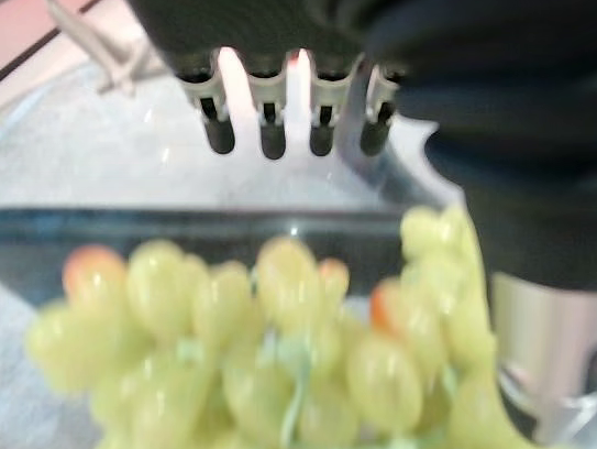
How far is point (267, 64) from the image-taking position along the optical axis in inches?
4.43

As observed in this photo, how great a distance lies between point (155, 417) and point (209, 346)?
0.075ft

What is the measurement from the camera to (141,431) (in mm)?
95

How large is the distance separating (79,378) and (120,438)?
0.070 ft

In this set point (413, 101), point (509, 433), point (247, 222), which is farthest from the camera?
point (247, 222)

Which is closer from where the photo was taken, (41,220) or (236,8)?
(236,8)

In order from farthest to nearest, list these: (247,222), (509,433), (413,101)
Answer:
(247,222) → (509,433) → (413,101)

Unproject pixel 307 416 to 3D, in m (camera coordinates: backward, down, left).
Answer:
(-0.097, 0.055, -0.003)

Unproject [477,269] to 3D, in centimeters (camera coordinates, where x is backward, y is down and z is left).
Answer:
(-14.1, 1.8, -7.3)

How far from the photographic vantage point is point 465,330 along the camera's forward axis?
0.386 ft

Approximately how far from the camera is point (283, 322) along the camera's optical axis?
106mm

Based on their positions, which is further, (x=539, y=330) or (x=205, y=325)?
(x=205, y=325)

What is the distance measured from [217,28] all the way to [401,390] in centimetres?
10.3

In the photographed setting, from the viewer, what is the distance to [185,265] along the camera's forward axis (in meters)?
0.117

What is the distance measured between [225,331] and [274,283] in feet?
0.070

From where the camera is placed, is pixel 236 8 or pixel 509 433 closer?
pixel 236 8

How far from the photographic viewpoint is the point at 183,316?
4.14 inches

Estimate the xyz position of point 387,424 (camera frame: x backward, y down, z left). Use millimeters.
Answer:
(-97, 57, -25)

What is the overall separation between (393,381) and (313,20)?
0.092 meters

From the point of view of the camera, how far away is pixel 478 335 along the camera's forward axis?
0.115 metres

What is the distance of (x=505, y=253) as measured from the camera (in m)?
0.059

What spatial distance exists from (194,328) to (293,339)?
1.21 inches

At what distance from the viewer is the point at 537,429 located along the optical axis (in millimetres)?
72
